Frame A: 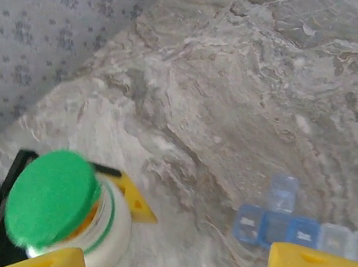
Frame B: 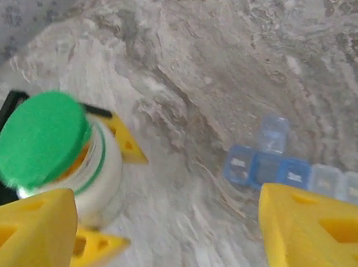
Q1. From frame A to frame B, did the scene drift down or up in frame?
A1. up

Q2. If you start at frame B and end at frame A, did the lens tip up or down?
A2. up

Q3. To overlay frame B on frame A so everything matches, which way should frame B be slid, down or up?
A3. down

